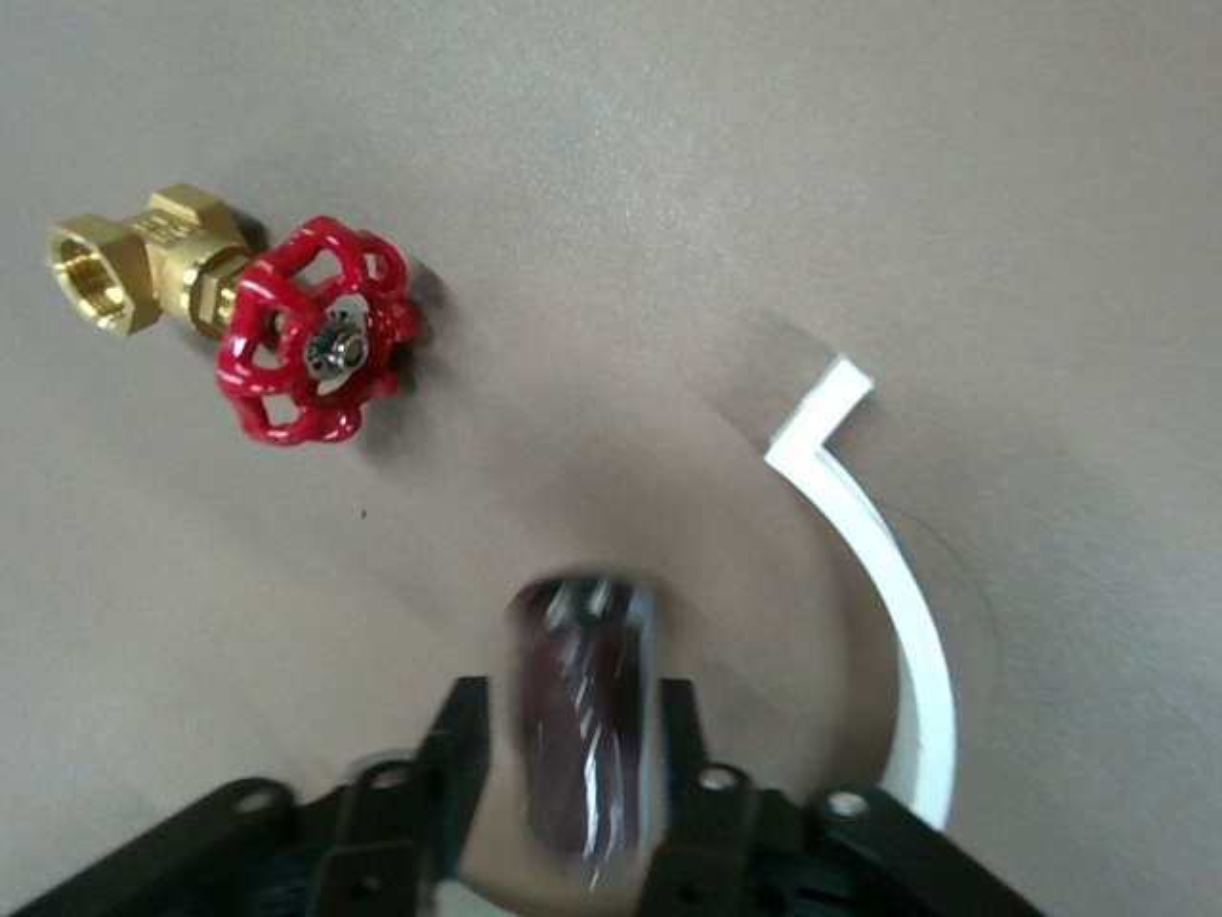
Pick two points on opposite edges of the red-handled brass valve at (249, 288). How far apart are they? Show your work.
True size: about 6.8 cm
Opposite edges: (143, 212), (391, 391)
Size in the image = sqrt((391 - 143)^2 + (391 - 212)^2) = 306 px
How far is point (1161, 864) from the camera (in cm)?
16.9
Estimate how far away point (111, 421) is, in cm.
20.4
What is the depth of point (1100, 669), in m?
0.165
